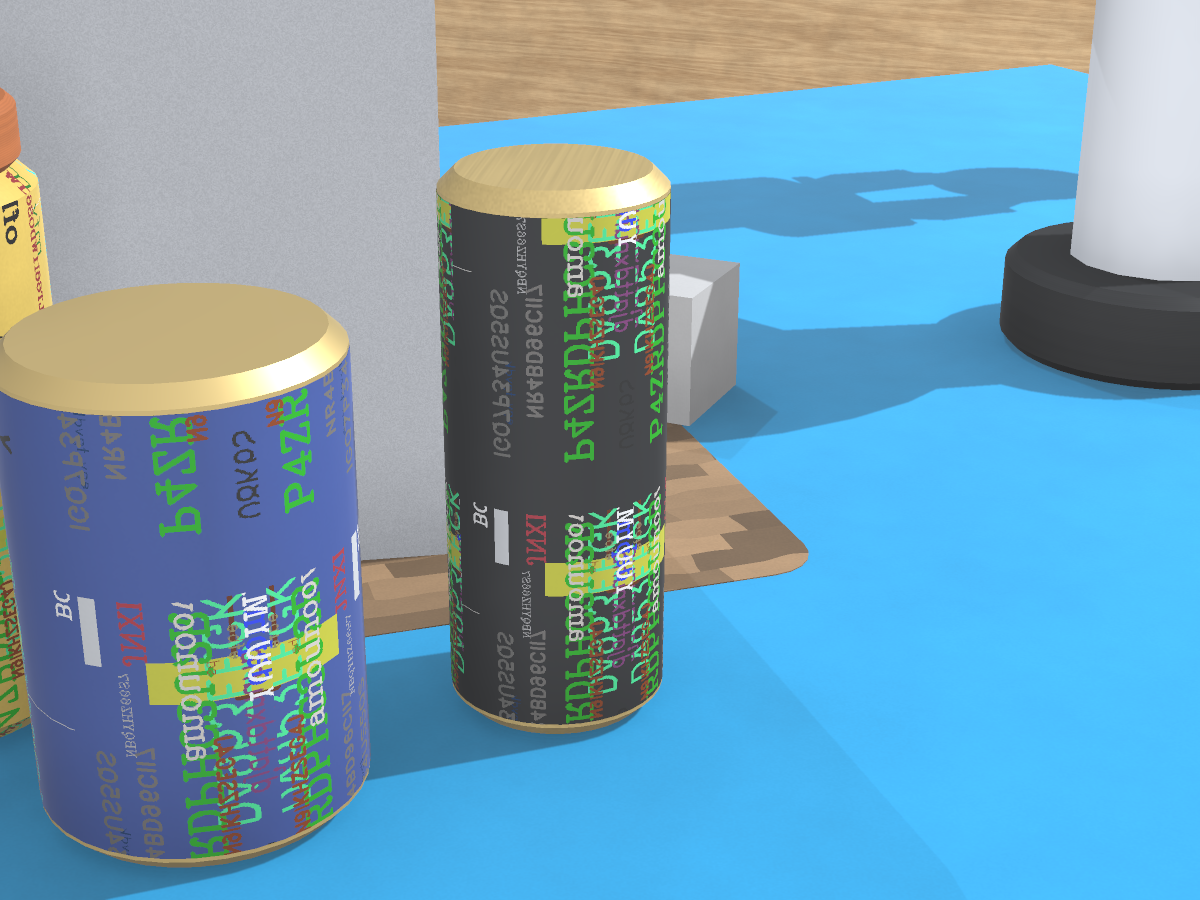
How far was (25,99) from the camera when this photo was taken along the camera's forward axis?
18.50 inches

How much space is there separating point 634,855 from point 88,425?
0.484 feet

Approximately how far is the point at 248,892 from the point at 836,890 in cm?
12.3

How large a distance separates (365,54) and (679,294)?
0.172 m

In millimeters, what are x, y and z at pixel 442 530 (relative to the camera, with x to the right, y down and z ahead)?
(-46, 23, 535)

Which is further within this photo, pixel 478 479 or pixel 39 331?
pixel 478 479

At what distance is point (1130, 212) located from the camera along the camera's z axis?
2.201 ft

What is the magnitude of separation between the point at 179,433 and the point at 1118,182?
1.400 ft

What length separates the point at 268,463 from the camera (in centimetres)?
36.5

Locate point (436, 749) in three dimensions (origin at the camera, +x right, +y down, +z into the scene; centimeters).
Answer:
(-3.9, 7.1, 43.9)

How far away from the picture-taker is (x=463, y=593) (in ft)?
1.442

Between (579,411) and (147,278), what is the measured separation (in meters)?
0.147

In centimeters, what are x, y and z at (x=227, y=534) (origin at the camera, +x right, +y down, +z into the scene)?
(-7.4, 1.7, 36.5)

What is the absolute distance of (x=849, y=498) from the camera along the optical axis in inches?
22.73

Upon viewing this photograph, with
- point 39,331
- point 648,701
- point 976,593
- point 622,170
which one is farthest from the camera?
point 976,593

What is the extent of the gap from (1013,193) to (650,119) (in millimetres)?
249

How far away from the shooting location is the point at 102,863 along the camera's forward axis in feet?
1.299

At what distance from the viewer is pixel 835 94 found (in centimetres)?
116.3

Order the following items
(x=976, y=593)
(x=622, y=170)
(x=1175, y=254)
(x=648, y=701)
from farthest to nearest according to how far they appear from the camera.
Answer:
(x=1175, y=254) > (x=976, y=593) > (x=648, y=701) > (x=622, y=170)

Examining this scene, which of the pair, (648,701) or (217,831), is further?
(648,701)

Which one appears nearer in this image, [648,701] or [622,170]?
[622,170]

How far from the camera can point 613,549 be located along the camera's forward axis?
16.81 inches

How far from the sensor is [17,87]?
469 millimetres
